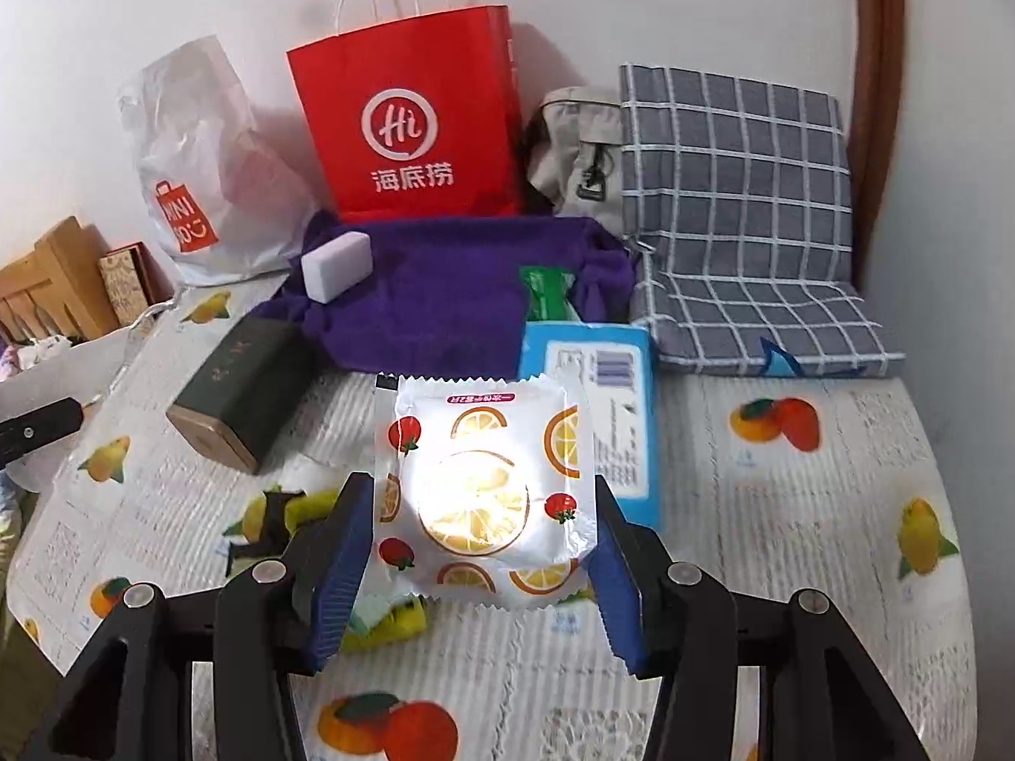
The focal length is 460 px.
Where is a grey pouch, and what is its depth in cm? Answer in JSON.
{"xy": [578, 152], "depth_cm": 45.2}
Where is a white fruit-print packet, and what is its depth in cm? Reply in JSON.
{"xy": [487, 495], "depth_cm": 10.2}
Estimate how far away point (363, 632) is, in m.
0.212
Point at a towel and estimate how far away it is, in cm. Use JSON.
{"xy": [451, 292], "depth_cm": 46.0}
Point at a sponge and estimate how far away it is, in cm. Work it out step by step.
Position in the image: (336, 268)
Edge pixels: (325, 243), (350, 288)
Size in pixels = √((350 − 325)² + (288 − 243)²) = 51 px
Real size ≈ 5.5 cm
Distance = focal length × real size ÷ size in pixels = 460 × 5.5 ÷ 51 = 49.6 cm
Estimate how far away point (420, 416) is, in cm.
11.4
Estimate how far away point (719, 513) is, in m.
0.263
